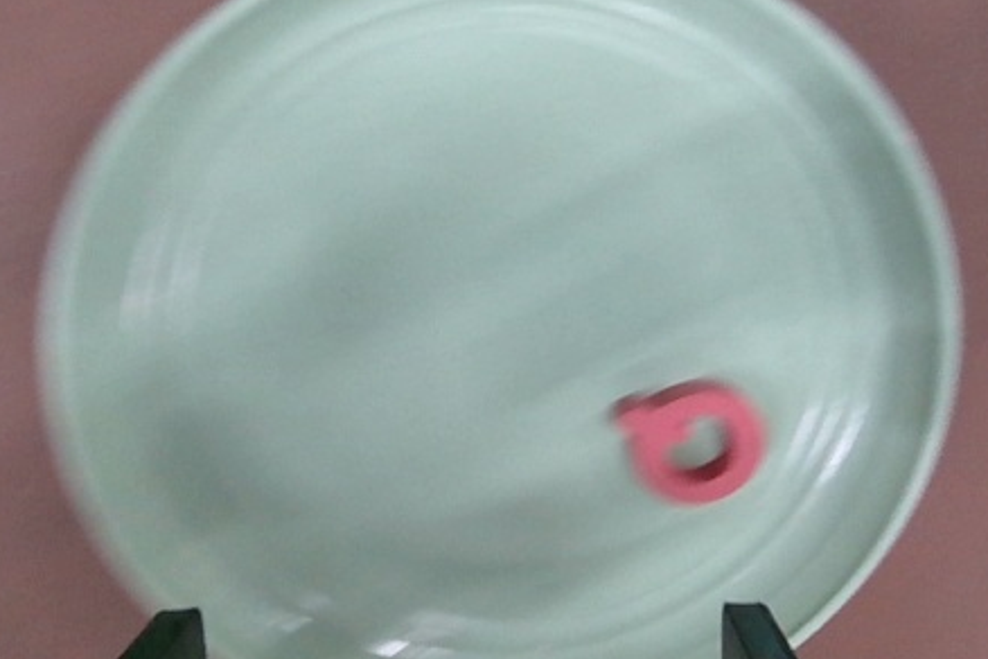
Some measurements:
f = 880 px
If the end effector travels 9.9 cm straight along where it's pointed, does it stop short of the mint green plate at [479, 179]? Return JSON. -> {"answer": false}
